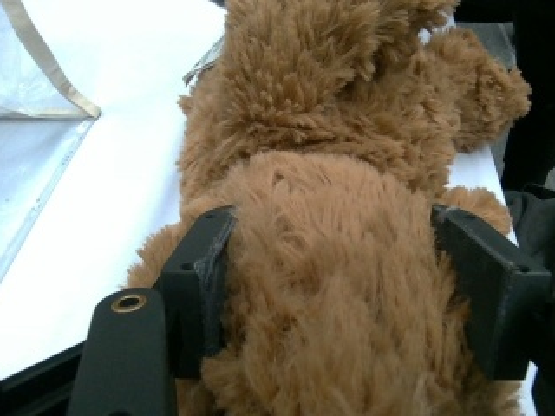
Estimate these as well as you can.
bear visible - Yes.
the surface at (x=177, y=333) distance from viewpoint - 0.076 meters.
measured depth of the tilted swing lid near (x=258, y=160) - Not in view.
